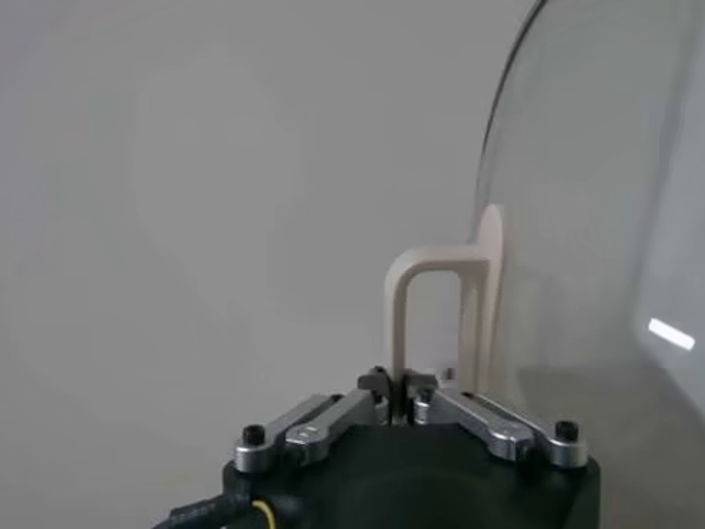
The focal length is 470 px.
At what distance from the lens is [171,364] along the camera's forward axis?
713 mm

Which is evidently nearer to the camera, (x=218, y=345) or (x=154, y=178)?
(x=154, y=178)

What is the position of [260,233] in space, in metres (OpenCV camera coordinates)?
(-0.119, -0.040, 0.621)

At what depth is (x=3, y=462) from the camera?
835 mm

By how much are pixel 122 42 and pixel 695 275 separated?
67.6 cm

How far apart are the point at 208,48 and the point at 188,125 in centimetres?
9.5

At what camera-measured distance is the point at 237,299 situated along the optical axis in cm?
65.8

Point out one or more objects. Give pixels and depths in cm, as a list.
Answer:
- cream-white handle [441,311]: 60.7 cm

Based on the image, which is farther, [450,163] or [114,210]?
[114,210]

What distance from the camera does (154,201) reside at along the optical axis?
63.5 centimetres

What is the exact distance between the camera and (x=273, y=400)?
2.299 ft

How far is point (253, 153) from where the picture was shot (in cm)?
58.9

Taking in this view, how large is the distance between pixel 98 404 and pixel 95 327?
0.138 m

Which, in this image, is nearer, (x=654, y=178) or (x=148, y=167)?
(x=654, y=178)

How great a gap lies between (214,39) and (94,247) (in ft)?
1.096

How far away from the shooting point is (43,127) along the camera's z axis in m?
0.631

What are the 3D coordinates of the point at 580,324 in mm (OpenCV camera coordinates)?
(282, 74, 569)

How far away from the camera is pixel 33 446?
2.671 feet
